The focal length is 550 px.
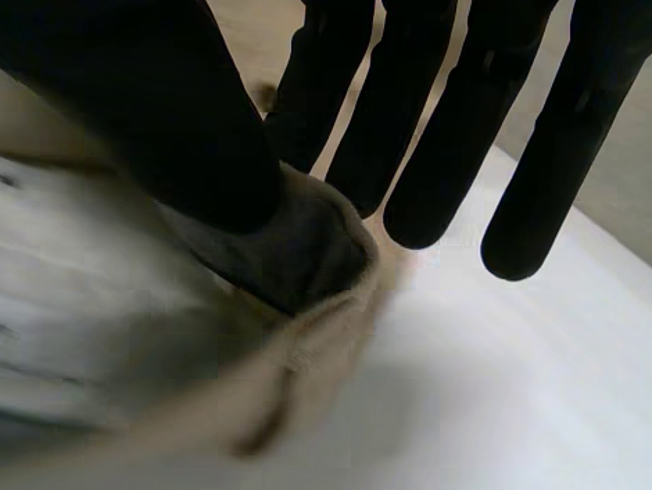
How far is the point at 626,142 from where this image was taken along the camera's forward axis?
0.590m

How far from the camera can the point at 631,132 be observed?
1.926 ft

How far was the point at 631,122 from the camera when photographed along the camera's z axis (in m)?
0.587

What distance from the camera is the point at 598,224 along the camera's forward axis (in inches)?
23.82

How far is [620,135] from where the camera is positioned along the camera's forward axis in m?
0.595
